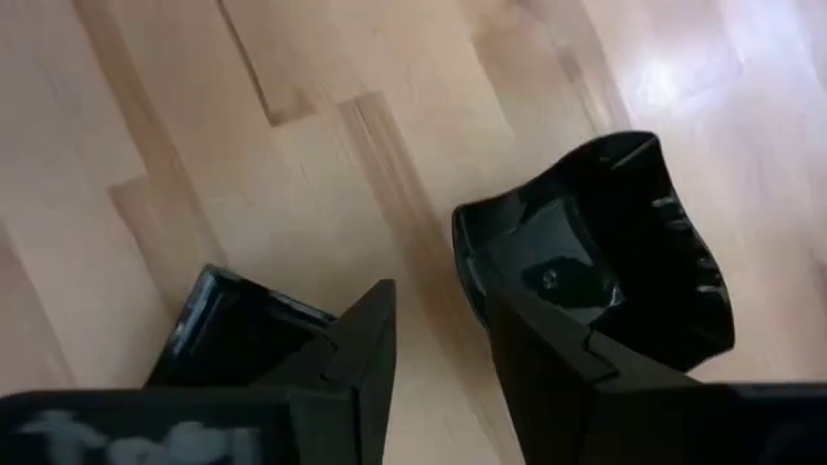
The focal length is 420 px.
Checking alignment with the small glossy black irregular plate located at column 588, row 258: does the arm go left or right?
Right, no doubt.
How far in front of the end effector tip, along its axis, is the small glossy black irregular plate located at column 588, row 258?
Approx. 49 millimeters.
